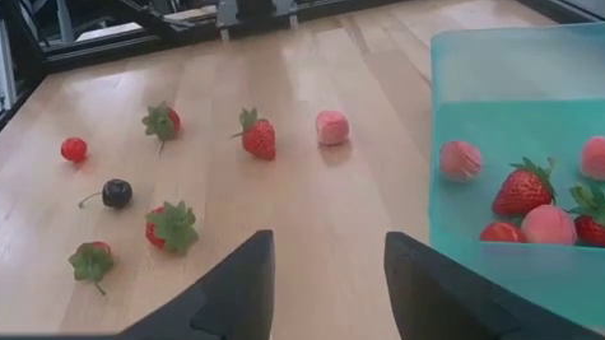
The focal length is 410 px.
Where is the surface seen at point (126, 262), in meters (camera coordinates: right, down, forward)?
(-0.131, 0.069, 0.303)

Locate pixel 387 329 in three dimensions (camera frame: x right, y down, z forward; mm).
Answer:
(48, 90, 232)

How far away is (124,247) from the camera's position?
0.32m

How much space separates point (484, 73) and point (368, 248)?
0.22 m

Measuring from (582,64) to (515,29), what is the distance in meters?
0.07

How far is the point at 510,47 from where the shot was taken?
0.38 m

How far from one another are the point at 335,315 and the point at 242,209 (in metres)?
0.12

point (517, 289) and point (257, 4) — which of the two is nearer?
point (517, 289)

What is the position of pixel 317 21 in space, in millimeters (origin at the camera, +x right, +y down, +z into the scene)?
(24, -234, 659)

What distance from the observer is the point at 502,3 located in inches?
23.59

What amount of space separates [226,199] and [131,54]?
42.8cm

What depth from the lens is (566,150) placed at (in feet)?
1.08

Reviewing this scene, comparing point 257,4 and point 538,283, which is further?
point 257,4

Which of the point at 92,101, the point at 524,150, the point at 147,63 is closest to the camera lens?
the point at 524,150

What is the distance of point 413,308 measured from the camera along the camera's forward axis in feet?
0.28

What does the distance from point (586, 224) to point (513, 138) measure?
0.12 meters

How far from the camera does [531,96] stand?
1.294 feet

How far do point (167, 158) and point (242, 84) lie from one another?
0.15 meters

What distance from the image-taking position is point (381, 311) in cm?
24.2

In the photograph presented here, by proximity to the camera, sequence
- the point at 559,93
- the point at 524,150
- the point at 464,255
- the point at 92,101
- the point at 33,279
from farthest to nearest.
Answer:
the point at 92,101 → the point at 559,93 → the point at 524,150 → the point at 33,279 → the point at 464,255

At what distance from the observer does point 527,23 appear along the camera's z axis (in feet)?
1.74

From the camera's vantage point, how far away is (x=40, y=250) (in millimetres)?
327

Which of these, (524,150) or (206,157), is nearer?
(524,150)
